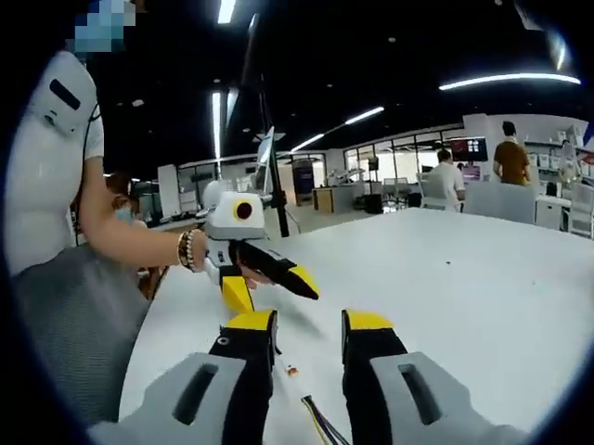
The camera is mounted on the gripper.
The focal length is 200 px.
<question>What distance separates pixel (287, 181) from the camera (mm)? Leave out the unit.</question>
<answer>5539</answer>
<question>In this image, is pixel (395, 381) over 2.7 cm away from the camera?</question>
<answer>yep</answer>
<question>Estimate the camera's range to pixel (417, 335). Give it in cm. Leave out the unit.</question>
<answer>18.3</answer>
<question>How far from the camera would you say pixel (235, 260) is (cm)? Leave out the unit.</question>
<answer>25.2</answer>
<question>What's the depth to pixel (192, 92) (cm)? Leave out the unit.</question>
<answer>206.7</answer>
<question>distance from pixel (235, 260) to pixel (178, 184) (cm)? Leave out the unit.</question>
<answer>645.6</answer>
